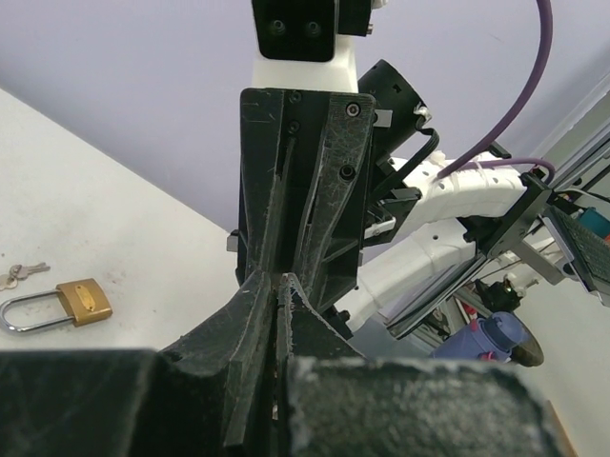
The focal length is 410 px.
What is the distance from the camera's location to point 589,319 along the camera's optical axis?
2.53m

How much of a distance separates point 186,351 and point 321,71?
184 millimetres

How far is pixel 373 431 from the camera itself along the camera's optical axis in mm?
30

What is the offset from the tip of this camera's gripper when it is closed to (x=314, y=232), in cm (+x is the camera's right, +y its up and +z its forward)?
(1.4, 1.7, 3.5)

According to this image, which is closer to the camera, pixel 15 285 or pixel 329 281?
pixel 329 281

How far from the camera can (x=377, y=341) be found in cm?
83.6

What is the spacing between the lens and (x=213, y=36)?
69.1 cm

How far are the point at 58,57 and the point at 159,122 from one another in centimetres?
20.9

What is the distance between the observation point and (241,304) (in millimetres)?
107

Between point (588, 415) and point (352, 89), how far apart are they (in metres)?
2.71

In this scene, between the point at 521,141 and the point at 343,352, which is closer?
the point at 343,352

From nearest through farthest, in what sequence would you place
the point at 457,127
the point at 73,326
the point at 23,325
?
the point at 23,325, the point at 73,326, the point at 457,127

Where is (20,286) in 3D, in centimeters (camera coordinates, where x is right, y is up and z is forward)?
(-32.8, -6.7, 46.0)

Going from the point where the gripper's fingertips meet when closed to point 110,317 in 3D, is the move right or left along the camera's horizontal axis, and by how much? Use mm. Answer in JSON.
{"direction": "left", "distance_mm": 232}

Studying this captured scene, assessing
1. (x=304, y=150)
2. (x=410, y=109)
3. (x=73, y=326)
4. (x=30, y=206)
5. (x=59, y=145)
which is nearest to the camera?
(x=304, y=150)

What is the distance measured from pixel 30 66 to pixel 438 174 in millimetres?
759

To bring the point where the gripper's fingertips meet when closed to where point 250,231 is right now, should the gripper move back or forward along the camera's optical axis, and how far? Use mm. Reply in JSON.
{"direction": "forward", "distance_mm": 36}

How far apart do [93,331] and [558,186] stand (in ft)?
2.48

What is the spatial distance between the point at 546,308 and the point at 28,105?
3.07m

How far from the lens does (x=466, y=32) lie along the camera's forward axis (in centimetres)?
69.9

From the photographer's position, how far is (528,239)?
0.84 m

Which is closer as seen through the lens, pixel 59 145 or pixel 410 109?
pixel 410 109

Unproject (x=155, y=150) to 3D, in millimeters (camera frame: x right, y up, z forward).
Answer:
(-289, 150, 790)

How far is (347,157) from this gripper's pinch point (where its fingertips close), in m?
0.08

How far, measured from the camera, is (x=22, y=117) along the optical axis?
67.5cm

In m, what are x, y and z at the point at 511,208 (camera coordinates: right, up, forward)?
(0.241, 0.023, 0.489)

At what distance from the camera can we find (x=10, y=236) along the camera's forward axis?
0.50 metres
